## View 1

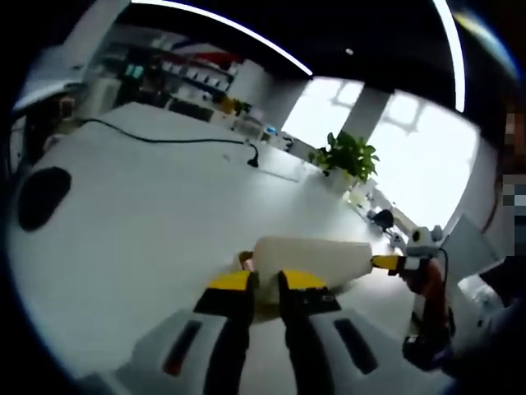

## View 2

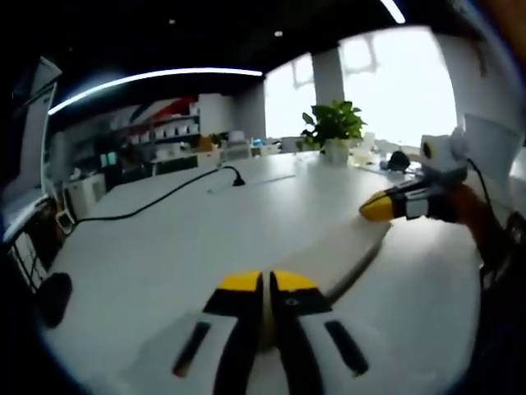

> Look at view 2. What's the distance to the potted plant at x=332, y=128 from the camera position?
33.7 inches
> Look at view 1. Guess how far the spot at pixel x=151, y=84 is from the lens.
111.1 inches
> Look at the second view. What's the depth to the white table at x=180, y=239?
9.3 inches
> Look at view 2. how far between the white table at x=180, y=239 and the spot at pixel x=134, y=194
17.6 inches
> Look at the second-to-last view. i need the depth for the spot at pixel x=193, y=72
134.3 inches
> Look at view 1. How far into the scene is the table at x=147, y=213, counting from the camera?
6.5 inches
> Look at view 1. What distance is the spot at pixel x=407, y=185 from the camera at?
73.4 inches
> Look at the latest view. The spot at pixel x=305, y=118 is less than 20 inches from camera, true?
nope
